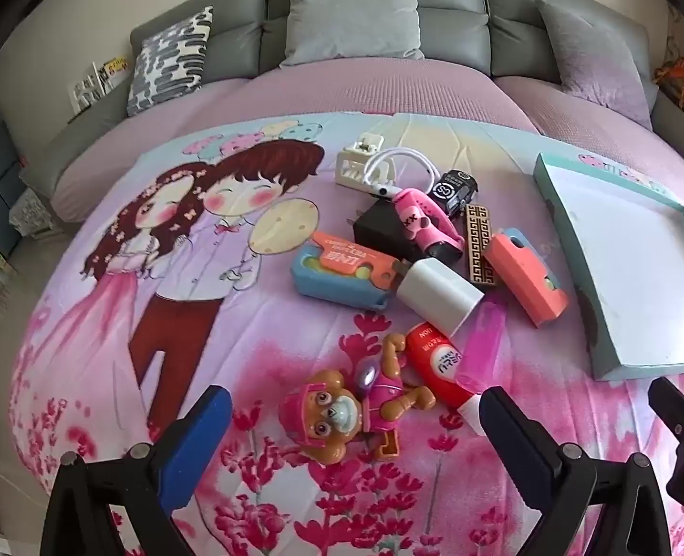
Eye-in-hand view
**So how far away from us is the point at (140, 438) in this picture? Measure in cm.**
~14.5 cm

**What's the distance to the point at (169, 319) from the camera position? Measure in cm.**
~20.3 cm

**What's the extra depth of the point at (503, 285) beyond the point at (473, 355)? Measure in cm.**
~4.8 cm

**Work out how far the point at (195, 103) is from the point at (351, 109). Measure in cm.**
~57.1 cm

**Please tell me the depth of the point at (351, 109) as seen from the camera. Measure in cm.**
~41.9 cm

